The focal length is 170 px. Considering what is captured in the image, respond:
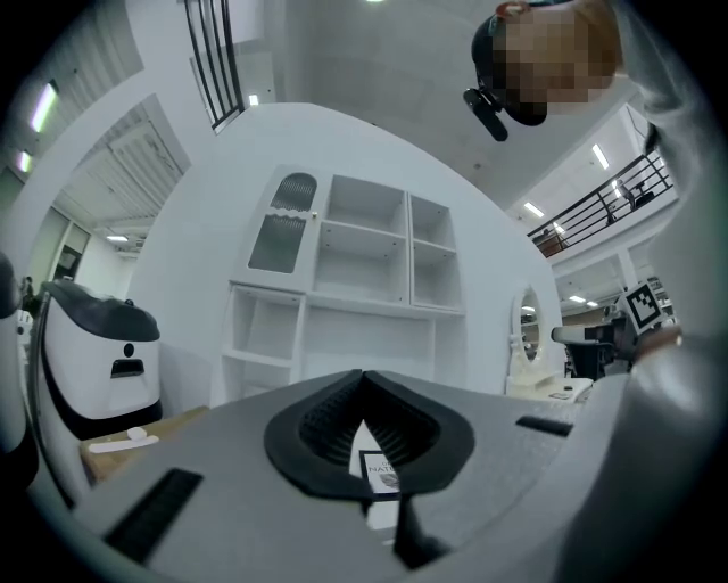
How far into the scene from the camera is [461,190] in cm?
138.4

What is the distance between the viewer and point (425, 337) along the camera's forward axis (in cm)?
92.2

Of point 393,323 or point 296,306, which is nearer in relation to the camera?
point 296,306

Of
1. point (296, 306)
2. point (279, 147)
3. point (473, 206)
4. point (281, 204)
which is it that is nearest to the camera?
point (281, 204)

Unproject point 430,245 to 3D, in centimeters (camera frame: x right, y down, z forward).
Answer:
(31.7, -21.2, 77.7)

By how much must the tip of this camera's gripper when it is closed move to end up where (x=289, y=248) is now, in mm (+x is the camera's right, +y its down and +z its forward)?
(-292, -210, 507)

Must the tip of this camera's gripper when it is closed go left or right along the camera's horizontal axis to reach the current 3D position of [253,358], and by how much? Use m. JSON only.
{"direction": "left", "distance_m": 0.387}

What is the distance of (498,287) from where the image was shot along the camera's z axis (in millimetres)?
1131

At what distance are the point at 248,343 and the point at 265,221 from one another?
552 millimetres

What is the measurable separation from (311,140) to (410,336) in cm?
170.0

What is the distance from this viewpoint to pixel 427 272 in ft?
3.331

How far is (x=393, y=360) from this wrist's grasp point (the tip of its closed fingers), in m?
0.821

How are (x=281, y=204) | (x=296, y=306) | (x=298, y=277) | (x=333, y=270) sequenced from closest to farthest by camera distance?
(x=298, y=277), (x=281, y=204), (x=296, y=306), (x=333, y=270)

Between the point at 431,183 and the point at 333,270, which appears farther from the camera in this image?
the point at 431,183

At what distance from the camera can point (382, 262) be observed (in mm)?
965

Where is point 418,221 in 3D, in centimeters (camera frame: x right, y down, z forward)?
(34.7, -44.0, 103.6)

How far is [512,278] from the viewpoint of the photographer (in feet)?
3.976

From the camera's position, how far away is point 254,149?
102.8 cm

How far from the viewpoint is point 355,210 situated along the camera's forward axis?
1000 mm

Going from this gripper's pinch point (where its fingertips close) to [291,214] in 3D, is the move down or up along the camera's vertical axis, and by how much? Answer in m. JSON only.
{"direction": "up", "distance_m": 0.365}

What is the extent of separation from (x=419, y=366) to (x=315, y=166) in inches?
58.08

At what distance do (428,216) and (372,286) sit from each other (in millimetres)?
562

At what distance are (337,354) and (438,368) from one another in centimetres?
54.0

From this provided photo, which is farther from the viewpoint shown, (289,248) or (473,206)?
(473,206)

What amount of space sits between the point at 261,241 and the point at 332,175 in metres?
0.479

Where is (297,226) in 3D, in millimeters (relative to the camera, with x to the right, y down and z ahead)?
(-270, -259, 648)

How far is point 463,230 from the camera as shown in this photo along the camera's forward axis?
3.921 feet
